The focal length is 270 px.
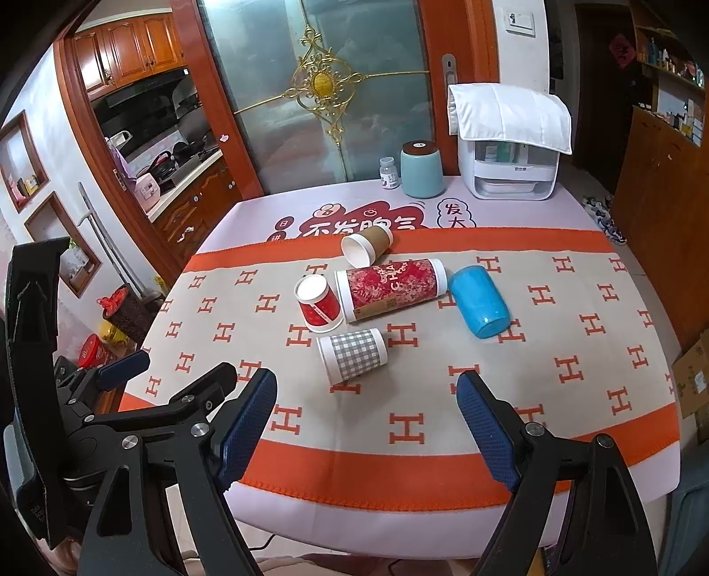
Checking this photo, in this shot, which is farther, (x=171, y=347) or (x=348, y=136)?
(x=348, y=136)

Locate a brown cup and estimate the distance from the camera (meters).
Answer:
(367, 244), 0.479 meters

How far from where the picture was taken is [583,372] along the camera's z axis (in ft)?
1.019

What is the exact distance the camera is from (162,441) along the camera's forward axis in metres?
0.070

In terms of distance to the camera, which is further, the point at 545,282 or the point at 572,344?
the point at 545,282

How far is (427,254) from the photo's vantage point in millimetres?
521

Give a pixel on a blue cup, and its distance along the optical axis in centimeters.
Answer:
(478, 301), 36.9 centimeters

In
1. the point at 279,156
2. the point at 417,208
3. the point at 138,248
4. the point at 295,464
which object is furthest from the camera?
the point at 138,248

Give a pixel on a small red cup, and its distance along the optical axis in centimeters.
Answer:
(317, 303), 40.3 centimeters

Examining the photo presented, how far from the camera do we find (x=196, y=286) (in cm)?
59.6

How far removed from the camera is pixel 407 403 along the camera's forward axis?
1.144 ft

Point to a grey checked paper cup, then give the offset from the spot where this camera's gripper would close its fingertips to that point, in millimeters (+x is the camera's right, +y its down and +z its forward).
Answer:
(353, 356), offset (-19, 30, 217)

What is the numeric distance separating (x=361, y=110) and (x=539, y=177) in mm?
520

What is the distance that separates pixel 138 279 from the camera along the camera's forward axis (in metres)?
1.259

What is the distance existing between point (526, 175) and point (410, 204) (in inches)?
12.18

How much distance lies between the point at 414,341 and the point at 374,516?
26.0 cm

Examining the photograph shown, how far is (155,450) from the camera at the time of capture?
6.5 cm

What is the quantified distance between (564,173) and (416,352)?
3.082 metres

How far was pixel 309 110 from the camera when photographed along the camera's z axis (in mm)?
638

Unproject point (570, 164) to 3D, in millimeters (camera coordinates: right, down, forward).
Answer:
(2450, -1685, 2264)

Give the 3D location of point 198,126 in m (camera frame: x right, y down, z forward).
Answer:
(-1.463, -1.547, 1.635)

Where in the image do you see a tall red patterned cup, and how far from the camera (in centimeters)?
(390, 288), 39.8 centimeters
